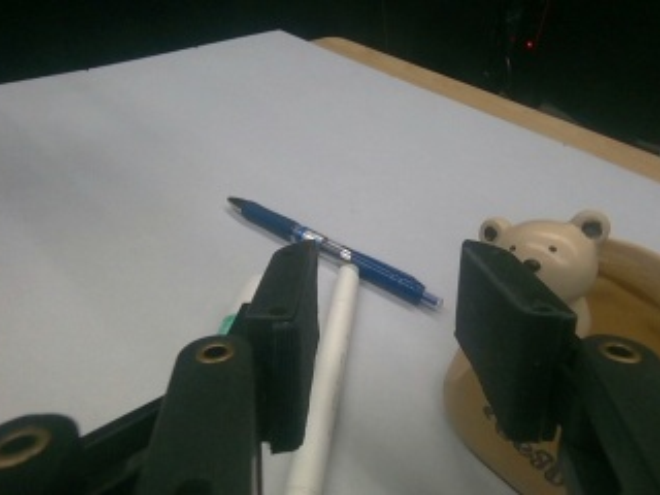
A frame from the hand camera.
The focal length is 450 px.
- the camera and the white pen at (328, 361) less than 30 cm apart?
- Yes.
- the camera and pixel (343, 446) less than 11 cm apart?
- No.
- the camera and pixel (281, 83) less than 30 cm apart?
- No.
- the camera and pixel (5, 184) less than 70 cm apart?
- Yes.
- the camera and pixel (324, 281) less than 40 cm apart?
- Yes.
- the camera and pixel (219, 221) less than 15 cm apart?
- No.
